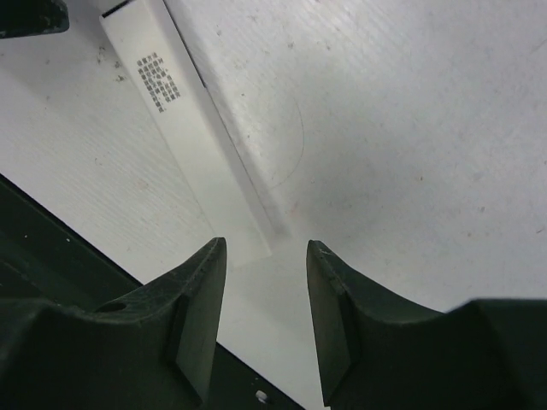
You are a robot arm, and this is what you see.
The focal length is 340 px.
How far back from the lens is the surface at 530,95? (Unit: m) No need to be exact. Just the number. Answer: 0.17
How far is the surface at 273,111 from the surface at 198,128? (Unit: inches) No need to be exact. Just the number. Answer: 2
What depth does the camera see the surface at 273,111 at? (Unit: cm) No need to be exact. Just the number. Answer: 19
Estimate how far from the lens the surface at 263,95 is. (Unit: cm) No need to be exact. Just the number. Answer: 19
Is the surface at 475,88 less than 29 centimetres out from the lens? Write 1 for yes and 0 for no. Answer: 1
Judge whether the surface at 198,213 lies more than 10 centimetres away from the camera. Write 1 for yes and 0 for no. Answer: 1
